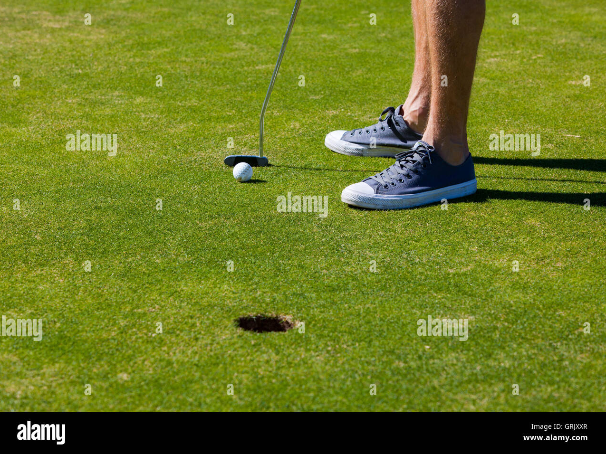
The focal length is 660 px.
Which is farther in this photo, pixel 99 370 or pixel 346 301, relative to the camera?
pixel 346 301

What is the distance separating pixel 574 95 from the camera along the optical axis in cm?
437

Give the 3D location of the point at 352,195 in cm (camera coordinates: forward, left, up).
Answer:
(294, -22, 14)

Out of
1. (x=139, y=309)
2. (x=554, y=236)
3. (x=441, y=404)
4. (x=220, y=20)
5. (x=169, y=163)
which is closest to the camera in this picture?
(x=441, y=404)

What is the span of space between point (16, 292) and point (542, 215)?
211cm

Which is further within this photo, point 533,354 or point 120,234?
point 120,234

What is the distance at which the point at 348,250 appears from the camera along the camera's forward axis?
8.46ft

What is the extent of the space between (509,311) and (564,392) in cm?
41

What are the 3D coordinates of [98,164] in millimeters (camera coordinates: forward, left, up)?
(3397, 1054, 322)

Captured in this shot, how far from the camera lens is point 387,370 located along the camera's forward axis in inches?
74.1

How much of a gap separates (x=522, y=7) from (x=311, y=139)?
4.01 m

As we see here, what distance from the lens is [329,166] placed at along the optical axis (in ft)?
11.2

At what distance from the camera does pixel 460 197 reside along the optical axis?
3.09m

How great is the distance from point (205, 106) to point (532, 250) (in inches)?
94.8

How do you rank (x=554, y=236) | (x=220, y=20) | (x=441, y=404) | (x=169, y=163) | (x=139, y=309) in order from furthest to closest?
(x=220, y=20) → (x=169, y=163) → (x=554, y=236) → (x=139, y=309) → (x=441, y=404)

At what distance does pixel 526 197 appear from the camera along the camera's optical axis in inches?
119

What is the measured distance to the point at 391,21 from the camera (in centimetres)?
616

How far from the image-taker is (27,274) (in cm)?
241

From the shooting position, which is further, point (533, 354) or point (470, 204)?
point (470, 204)

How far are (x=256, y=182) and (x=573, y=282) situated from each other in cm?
154

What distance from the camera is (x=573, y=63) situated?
16.4ft

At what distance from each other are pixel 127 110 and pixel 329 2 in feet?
11.3
